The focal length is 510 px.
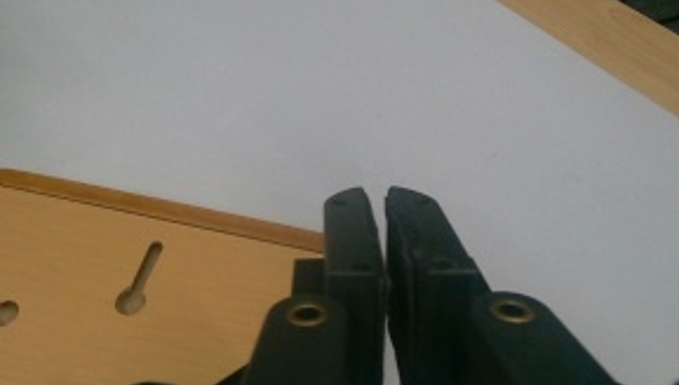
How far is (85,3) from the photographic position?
0.312m

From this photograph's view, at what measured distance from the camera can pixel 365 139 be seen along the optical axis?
0.258 m

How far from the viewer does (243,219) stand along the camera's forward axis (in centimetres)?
20.7

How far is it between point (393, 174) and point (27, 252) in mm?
159

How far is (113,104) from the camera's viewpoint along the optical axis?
10.50 inches

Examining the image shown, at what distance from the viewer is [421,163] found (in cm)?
25.1

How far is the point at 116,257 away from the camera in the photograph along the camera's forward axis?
19.6 cm

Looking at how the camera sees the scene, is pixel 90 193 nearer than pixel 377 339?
No

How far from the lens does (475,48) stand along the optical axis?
298 millimetres

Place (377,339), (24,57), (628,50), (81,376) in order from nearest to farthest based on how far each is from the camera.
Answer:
1. (377,339)
2. (81,376)
3. (24,57)
4. (628,50)

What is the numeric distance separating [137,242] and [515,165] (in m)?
0.176

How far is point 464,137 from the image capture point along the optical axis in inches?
10.24

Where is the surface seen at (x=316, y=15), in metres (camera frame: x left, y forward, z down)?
(0.014, 0.312, -0.109)

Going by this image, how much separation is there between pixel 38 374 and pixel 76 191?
0.076 meters

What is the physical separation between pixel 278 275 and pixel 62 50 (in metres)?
0.200

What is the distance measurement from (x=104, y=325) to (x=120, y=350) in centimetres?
1.2

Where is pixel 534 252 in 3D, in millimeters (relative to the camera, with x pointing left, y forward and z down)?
(-85, 225, 26)

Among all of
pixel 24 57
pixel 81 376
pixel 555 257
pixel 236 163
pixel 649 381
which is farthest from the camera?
pixel 24 57

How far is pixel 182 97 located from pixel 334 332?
23.4 cm

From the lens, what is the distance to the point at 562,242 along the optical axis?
8.96 inches

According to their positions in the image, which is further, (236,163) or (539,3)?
(539,3)

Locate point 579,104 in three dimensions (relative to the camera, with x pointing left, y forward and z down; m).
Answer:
(-0.129, 0.275, -0.047)

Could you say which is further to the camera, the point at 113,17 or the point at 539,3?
the point at 539,3
